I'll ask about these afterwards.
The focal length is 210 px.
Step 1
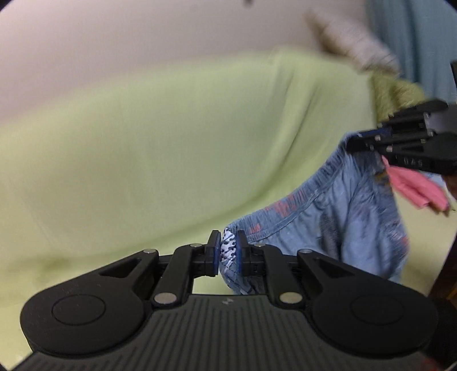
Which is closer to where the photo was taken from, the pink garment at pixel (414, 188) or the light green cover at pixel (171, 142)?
the light green cover
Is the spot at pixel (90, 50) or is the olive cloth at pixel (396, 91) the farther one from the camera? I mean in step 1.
the olive cloth at pixel (396, 91)
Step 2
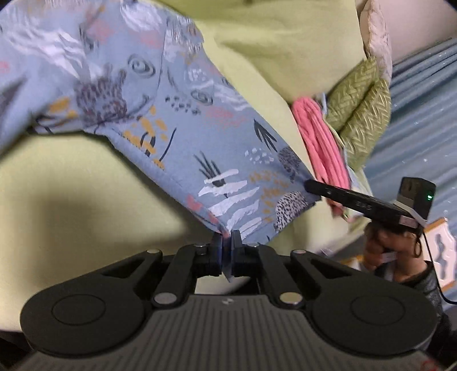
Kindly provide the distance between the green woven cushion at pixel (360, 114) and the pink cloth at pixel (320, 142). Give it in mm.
~219 millimetres
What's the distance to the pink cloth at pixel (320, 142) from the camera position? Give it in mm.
~646 millimetres
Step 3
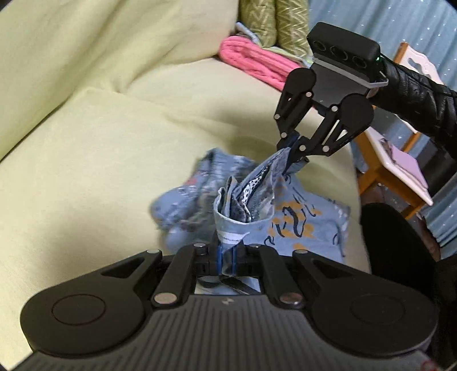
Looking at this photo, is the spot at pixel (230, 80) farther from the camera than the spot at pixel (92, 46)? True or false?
true
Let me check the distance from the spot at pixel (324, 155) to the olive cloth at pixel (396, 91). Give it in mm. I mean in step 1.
~444 millimetres
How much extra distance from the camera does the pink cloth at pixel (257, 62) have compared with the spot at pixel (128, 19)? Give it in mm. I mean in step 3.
~328 millimetres
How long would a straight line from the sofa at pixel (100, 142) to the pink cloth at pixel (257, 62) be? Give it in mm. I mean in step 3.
~536 millimetres
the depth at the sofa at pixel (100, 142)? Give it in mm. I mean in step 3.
~251 millimetres
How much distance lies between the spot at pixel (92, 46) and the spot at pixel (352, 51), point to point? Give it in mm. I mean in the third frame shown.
~369 millimetres
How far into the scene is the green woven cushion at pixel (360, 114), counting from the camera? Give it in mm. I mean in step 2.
~644 millimetres
